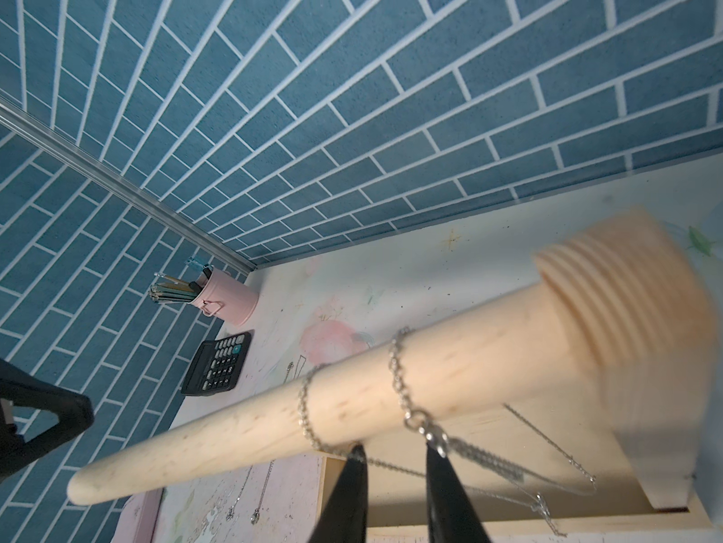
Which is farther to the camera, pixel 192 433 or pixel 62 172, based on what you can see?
pixel 62 172

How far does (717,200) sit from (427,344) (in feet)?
1.167

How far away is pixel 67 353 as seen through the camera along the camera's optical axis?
680 mm

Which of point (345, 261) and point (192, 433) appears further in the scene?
point (345, 261)

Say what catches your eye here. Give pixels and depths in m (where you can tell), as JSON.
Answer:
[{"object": "necklace", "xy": [393, 367]}, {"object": "dowel bar", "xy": [232, 437], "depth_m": 0.092}]

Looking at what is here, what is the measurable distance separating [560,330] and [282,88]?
17.43 inches

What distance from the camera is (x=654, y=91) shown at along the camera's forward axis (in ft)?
0.857

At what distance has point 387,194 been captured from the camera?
0.497 metres

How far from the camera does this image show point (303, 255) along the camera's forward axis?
750mm

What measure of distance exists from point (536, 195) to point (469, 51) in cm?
19.1

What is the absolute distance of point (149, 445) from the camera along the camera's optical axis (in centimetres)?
12.4

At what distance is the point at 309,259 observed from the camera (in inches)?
27.22

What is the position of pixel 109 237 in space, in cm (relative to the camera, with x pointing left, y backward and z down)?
(56.7, -74.9, -7.1)

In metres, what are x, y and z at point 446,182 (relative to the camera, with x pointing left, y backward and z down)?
(-0.125, -0.433, -0.119)

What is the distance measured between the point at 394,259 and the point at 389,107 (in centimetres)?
20.6

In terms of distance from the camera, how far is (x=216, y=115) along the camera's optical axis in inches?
19.04

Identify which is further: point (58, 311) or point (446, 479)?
point (58, 311)

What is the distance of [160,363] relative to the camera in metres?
0.786
